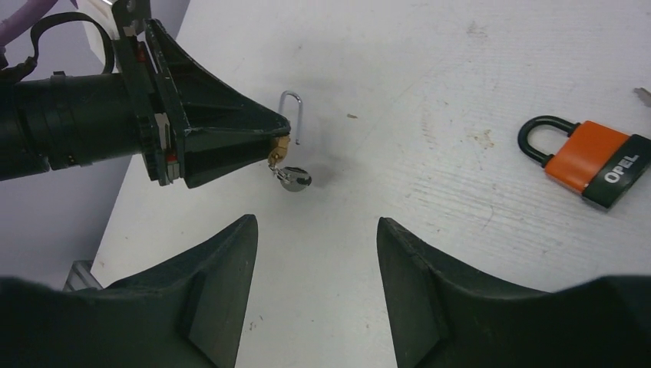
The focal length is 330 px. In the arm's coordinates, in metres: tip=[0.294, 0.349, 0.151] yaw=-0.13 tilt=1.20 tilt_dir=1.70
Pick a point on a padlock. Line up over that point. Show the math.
Padlock: at (599, 161)
Spot straight below the gripper: (418, 244)
Offset right in the image ~ 0.122 m
Offset up in the image ~ 0.043 m
Image right, in the arm's axes = (cos(yaw), sin(yaw)) = (cos(-0.13), sin(-0.13)) = (0.992, -0.130)
Image up, in the arm's axes = (-sin(yaw), cos(yaw)) = (0.130, 0.992)
Move = offset right * image right + offset up * image up = 0.122 * (0.992, -0.130) + 0.043 * (0.130, 0.992) = (0.127, 0.027) m
New position = tip + move = (0.294, 0.349) + (0.127, 0.027) = (0.421, 0.376) m
Distance to move = sqrt(0.127**2 + 0.027**2) = 0.130 m
Already lined up (within 0.02 m)? 0.130 >= 0.02, so no
